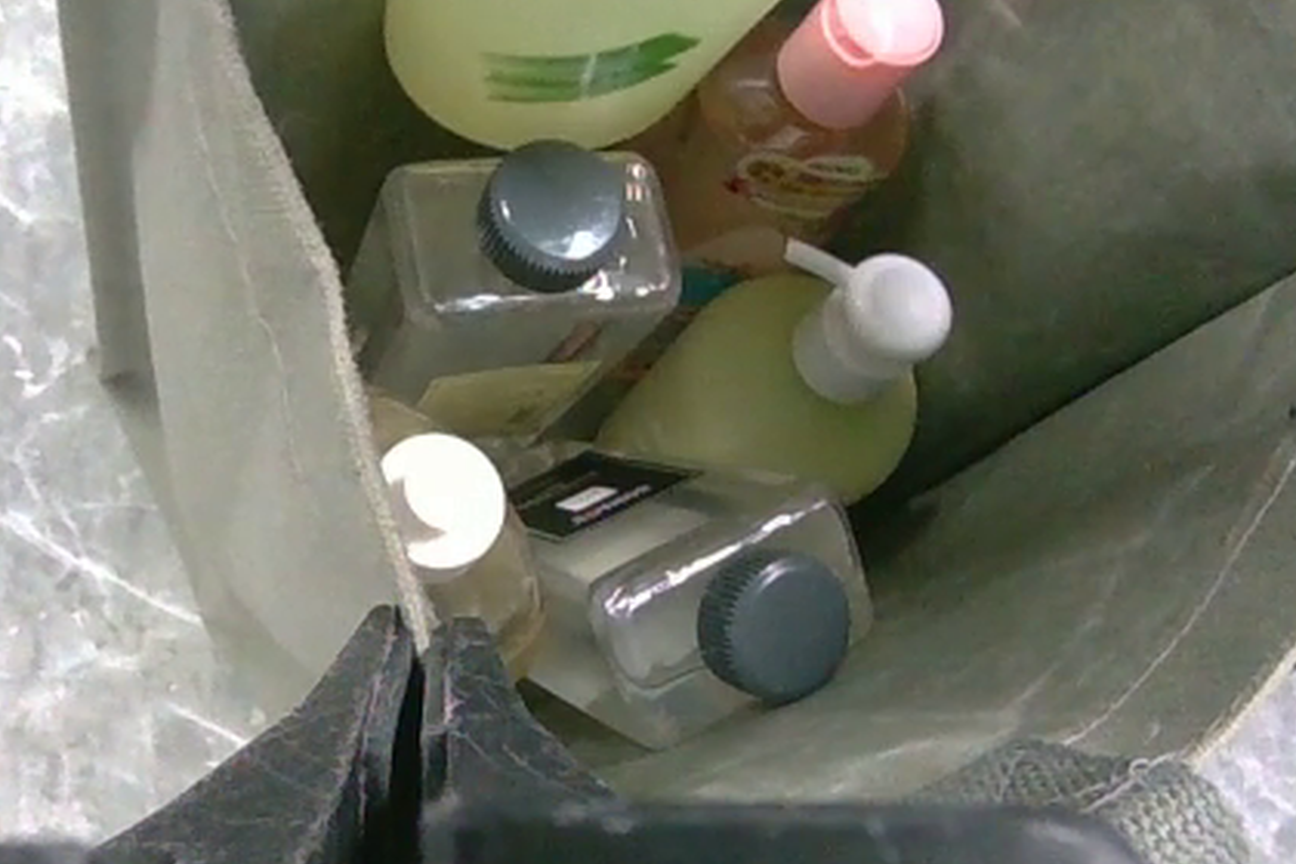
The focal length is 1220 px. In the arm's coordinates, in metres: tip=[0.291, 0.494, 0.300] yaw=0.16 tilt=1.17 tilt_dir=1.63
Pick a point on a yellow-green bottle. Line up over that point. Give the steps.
Yellow-green bottle: at (547, 16)
Going straight down, the gripper lands at: (274, 754)
Gap right in the picture ≈ 0.028 m
Gap up in the picture ≈ 0.126 m
Picture right, in the arm's axes = (cos(yaw), sin(yaw)) = (cos(0.16), sin(0.16)) = (0.987, 0.159)
Picture up, in the arm's axes = (-sin(yaw), cos(yaw)) = (-0.159, 0.987)
Move = gap right × picture right + gap up × picture up = 0.028 × (0.987, 0.159) + 0.126 × (-0.159, 0.987) = (0.008, 0.129) m
Goal = tip + move = (0.291, 0.494) + (0.008, 0.129) = (0.299, 0.623) m
Length of the move = √(0.008² + 0.129²) = 0.129 m
Already lined up (within 0.02 m)? 0.129 ≥ 0.02, so no
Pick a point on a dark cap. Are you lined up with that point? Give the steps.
Dark cap: at (772, 606)
Going straight down, the gripper lands at: (274, 754)
Gap right in the picture ≈ 0.101 m
Gap up in the picture ≈ 0.026 m
Picture right, in the arm's axes = (cos(yaw), sin(yaw)) = (cos(0.16), sin(0.16)) = (0.987, 0.159)
Picture up, in the arm's axes = (-sin(yaw), cos(yaw)) = (-0.159, 0.987)
Move = gap right × picture right + gap up × picture up = 0.101 × (0.987, 0.159) + 0.026 × (-0.159, 0.987) = (0.096, 0.042) m
Goal = tip + move = (0.291, 0.494) + (0.096, 0.042) = (0.387, 0.536) m
Length of the move = √(0.096² + 0.042²) = 0.105 m
Lined up (within 0.02 m)? 0.105 ≥ 0.02, so no
